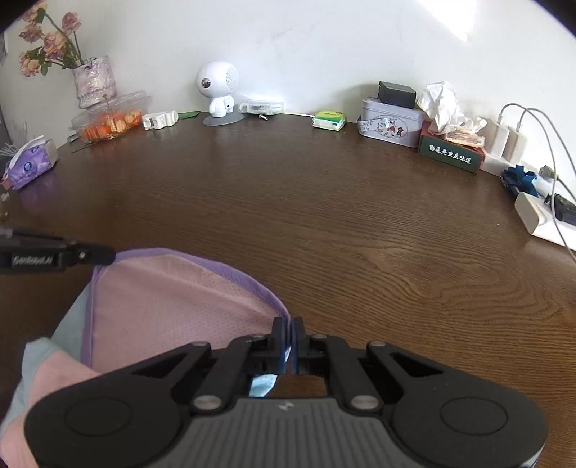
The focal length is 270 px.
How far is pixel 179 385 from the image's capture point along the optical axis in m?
0.064

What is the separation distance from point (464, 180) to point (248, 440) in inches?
16.03

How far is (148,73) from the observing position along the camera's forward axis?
1.739 feet

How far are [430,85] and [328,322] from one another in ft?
1.235

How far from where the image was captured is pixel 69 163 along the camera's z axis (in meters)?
0.452

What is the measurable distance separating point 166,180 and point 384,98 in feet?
1.158

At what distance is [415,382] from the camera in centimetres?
6.0

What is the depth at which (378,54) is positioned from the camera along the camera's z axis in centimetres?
35.0

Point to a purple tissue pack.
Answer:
(30, 166)

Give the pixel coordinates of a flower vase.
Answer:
[94, 81]

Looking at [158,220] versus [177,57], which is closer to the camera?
[158,220]

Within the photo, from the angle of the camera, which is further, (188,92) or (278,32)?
(188,92)

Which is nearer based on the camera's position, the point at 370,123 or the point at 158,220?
the point at 158,220

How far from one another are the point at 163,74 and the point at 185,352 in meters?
0.740

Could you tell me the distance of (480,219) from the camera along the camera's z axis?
10.06 inches

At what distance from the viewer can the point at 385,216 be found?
25.6 cm

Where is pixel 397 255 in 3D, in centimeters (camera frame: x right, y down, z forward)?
(9.4, -0.5, 21.9)

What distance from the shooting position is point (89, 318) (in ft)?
0.574

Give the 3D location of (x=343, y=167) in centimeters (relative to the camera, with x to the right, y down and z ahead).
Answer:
(7.1, -12.0, 32.7)
